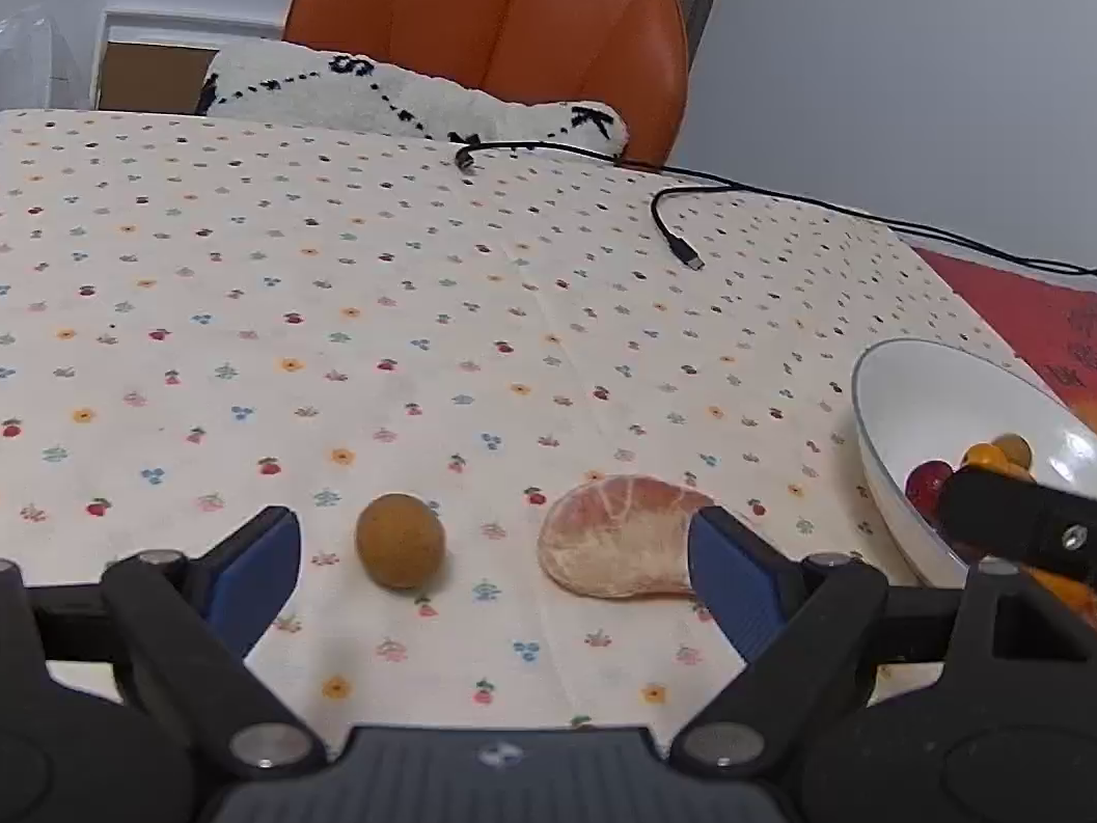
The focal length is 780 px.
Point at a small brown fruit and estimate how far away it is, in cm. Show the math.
Location: (399, 540)
Edge pixels: (400, 494), (400, 590)
Size in pixels = 590 - 494 = 96 px
Actual size ≈ 2.6 cm
Distance from the camera = focal length · actual size / size in pixels = 780 · 2.6 / 96 = 21.1 cm
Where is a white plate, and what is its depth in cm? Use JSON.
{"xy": [923, 399], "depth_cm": 33.4}
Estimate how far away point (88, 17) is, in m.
1.364
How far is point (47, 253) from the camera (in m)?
0.292
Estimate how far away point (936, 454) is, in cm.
32.3
